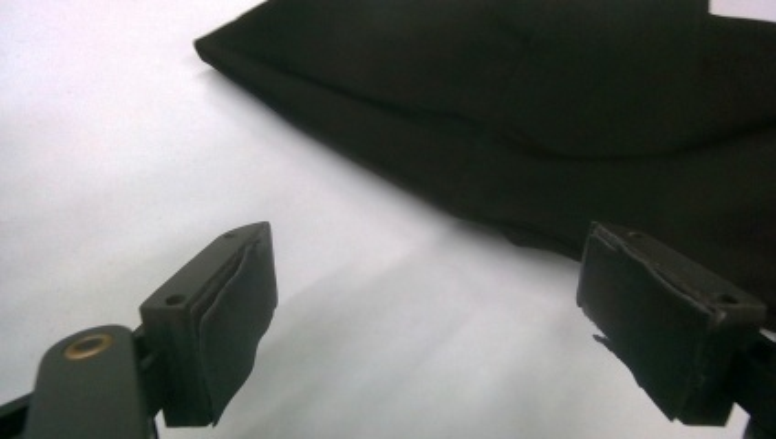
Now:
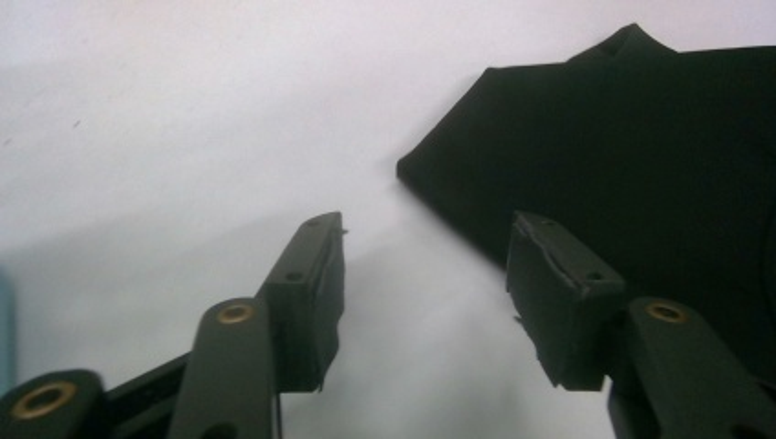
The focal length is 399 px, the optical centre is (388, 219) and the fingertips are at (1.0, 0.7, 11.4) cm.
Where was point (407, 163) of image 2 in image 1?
[213, 47]
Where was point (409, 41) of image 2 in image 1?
out of view
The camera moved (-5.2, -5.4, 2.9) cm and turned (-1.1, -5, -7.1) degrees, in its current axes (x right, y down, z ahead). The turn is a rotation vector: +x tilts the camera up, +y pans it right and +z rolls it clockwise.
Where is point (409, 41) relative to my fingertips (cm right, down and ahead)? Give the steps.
In image 1: out of view, so can't triangulate
Depth by eye ~ 17.4 cm
Right of the camera = (x - centre x) * depth / focal length = (409 - 388) * 17.4 / 399 = 0.9 cm
Down from the camera = (y - centre y) * depth / focal length = (41 - 219) * 17.4 / 399 = -7.8 cm
From the fingertips = (right, down, depth) - fingertips = (0.9, -7.8, 17.4) - (1.0, 0.7, 11.4) = (-0.1, -8.5, 6.0) cm
Between the fingers? no
